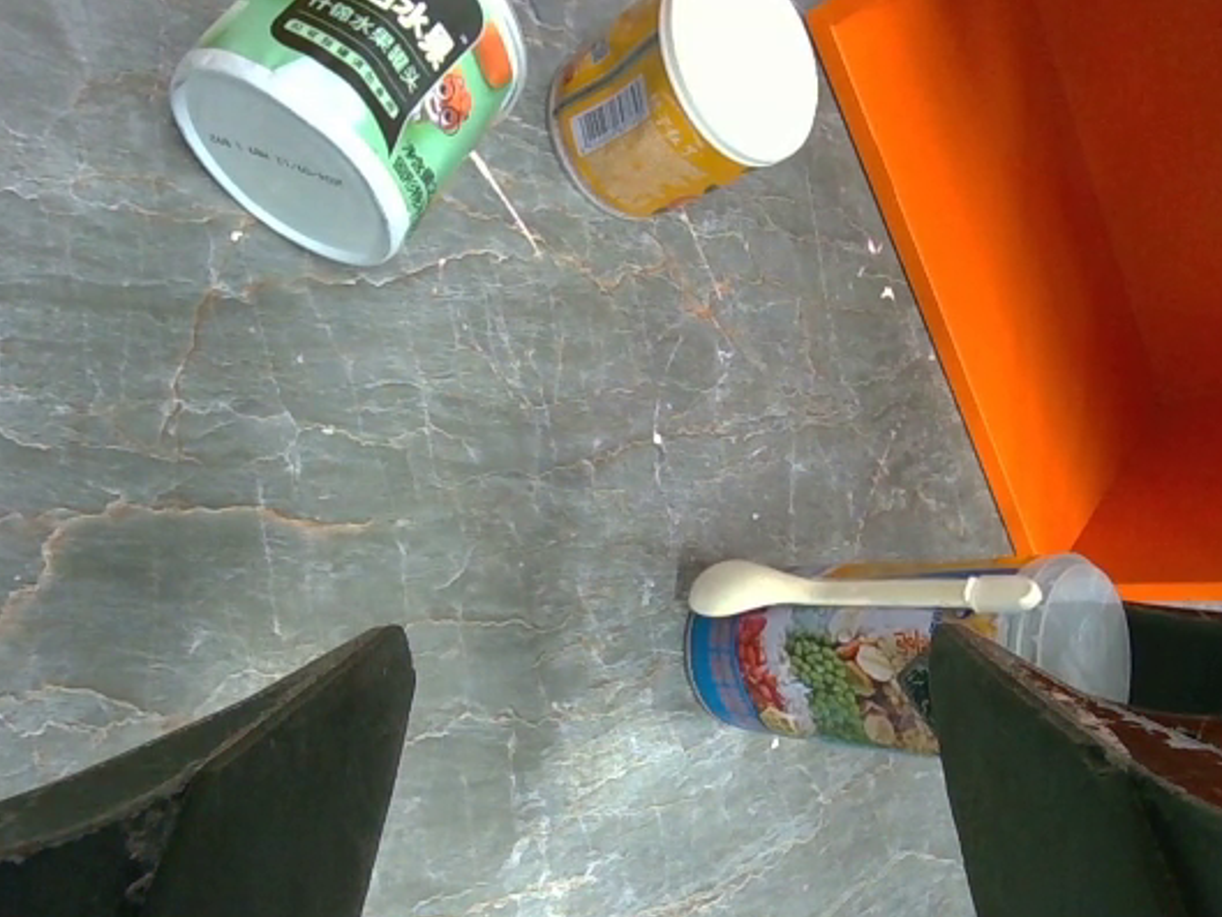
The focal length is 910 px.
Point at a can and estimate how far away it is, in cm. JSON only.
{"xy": [698, 88], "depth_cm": 27.9}
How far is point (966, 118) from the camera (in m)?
0.496
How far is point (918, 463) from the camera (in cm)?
46.5
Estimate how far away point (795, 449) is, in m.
0.403
